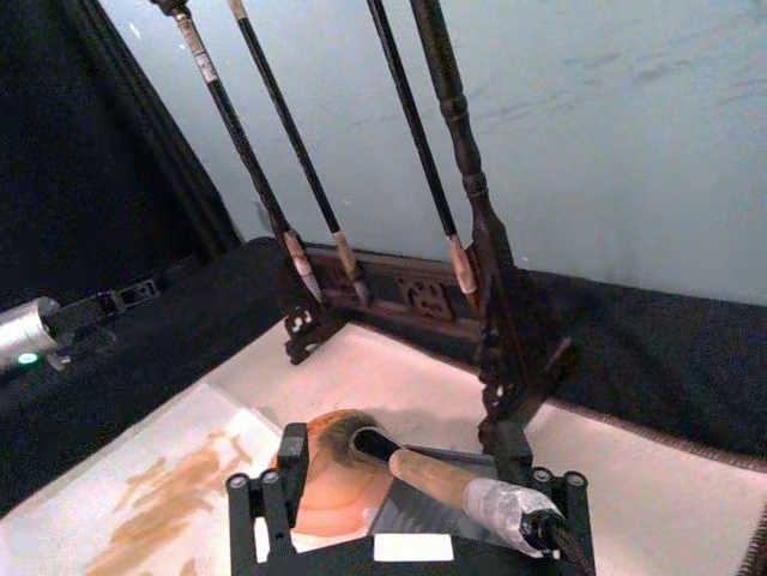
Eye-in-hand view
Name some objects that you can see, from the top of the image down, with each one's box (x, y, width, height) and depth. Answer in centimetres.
black curtain: [0, 0, 241, 310], 99.2 cm
dark wooden brush stand: [279, 0, 290, 452], 29.2 cm
calligraphy brush: [368, 0, 110, 310], 27.8 cm
beige felt mat: [0, 325, 767, 251], 38.2 cm
white paper sheet: [0, 383, 280, 193], 38.3 cm

